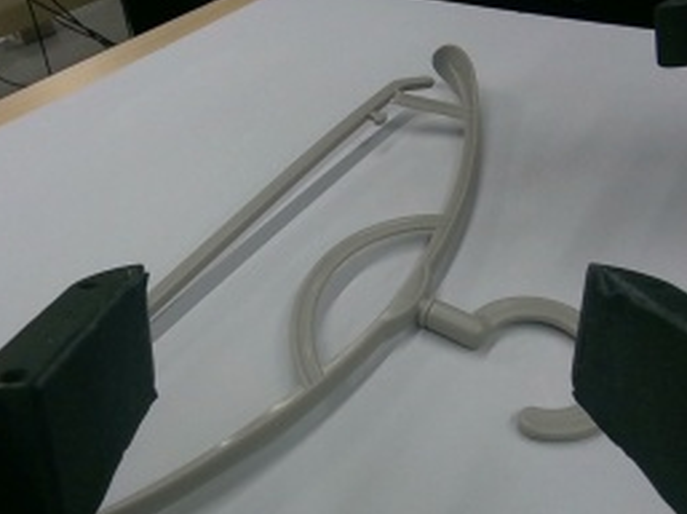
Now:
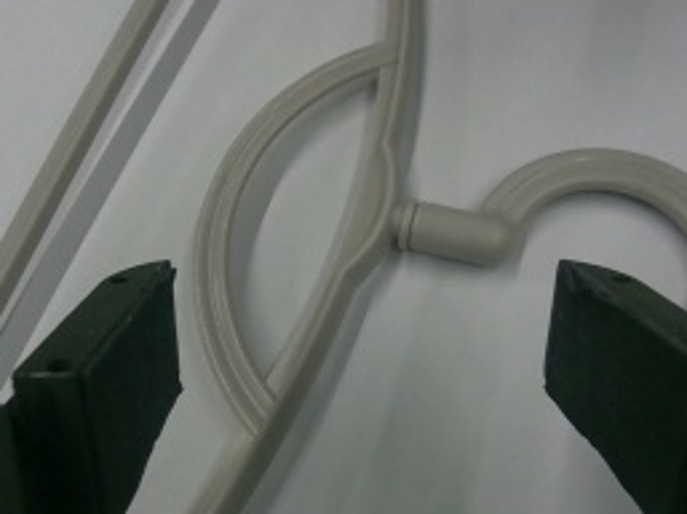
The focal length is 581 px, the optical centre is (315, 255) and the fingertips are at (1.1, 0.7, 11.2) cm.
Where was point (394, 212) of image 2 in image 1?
[421, 301]
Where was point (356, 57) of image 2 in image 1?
[424, 218]
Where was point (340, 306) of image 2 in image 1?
[374, 342]
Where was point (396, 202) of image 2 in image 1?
[424, 296]
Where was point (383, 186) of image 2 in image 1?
[419, 287]
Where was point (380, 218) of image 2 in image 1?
[413, 301]
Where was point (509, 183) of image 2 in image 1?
[495, 304]
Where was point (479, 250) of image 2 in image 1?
[466, 333]
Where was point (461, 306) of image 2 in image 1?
[449, 367]
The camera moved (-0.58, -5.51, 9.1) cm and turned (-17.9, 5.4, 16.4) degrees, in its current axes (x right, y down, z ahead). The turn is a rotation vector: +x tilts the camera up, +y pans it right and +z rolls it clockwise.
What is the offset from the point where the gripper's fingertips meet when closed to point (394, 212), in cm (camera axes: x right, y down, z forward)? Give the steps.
In image 1: (421, 301)
Lens distortion: small
With the camera's turn undone = (421, 301) rotated by (17.9, -5.4, -16.4) degrees = (350, 95)
Parallax in y = 95 − 212 = -117 px
Pixels from centre = 95 − 255 = -160 px
Depth = (focal length × move down − pixels from centre × move ahead) / parallax = (581 × (-5.51) − (-160) × 9.1) / (-117) = (-3201.31 − (-1456)) / (-117) = -1745.31 / (-117) = 14.9 cm
Right of the camera = (x − centre x) × depth / focal length = (394 − 315) × 14.9 / 581 = 2.0 cm
Down from the camera = (y − centre y) × depth / focal length = (212 − 255) × 14.9 / 581 = -1.1 cm
Offset = (right, down, depth) − fingertips = (2.0, -1.1, 14.9) − (1.1, 0.7, 11.2) = (0.9, -1.8, 3.7) cm
Between the fingers? no
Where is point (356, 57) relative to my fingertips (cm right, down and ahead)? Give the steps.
In image 1: (424, 218)
Lens distortion: small
With the camera's turn undone = (424, 218) rotated by (17.9, -5.4, -16.4) degrees = (332, 5)
Parallax in y = 5 − 57 = -52 px
Pixels from centre = 5 − 255 = -250 px
Depth = (focal length × move down − pixels from centre × move ahead) / parallax = (581 × (-5.51) − (-250) × 9.1) / (-52) = (-3201.31 − (-2275)) / (-52) = -926.31 / (-52) = 17.8 cm
Right of the camera = (x − centre x) × depth / focal length = (356 − 315) × 17.8 / 581 = 1.3 cm
Down from the camera = (y − centre y) × depth / focal length = (57 − 255) × 17.8 / 581 = -6.1 cm
Offset = (right, down, depth) − fingertips = (1.3, -6.1, 17.8) − (1.1, 0.7, 11.2) = (0.2, -6.8, 6.6) cm
Between the fingers? no
